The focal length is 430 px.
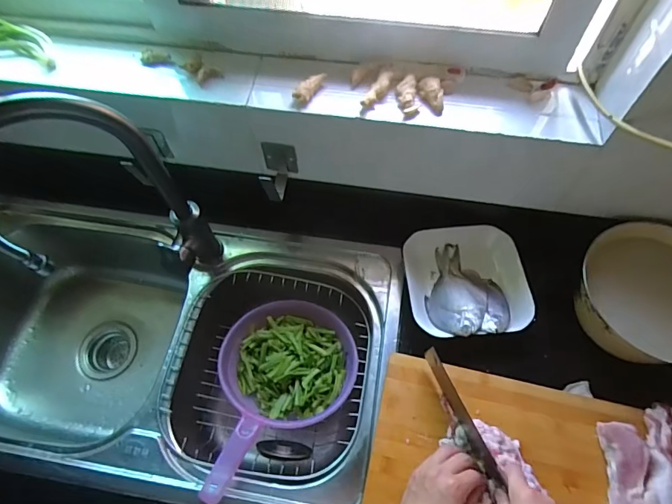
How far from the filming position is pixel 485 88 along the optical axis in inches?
22.26

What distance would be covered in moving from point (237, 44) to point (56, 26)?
27.4cm

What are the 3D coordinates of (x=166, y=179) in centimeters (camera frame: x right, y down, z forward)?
(-21.6, -9.2, 54.8)

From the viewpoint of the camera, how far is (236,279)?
0.732 m

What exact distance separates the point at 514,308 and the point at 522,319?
2.3cm

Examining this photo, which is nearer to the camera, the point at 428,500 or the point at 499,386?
the point at 428,500

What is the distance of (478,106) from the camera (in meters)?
0.567

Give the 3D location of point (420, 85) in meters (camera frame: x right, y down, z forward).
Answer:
(0.110, -0.217, 0.564)

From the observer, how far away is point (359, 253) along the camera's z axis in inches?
28.47

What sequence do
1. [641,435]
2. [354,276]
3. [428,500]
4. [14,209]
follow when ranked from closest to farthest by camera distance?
1. [428,500]
2. [641,435]
3. [354,276]
4. [14,209]

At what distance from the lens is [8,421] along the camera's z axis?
2.520 ft

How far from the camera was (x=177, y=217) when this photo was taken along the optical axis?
613mm

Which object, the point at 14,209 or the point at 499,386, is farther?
the point at 14,209

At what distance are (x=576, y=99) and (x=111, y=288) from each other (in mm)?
997

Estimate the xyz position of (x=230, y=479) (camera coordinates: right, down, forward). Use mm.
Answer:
(-139, 298, 565)

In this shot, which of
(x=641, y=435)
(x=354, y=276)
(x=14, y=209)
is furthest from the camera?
(x=14, y=209)

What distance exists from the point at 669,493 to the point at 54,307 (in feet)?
3.527

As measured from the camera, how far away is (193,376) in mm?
712

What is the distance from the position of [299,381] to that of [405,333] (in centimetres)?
18.0

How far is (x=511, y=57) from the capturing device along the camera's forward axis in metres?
0.569

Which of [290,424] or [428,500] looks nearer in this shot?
[428,500]

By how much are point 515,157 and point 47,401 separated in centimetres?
98.9

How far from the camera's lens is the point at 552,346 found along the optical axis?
66.9cm
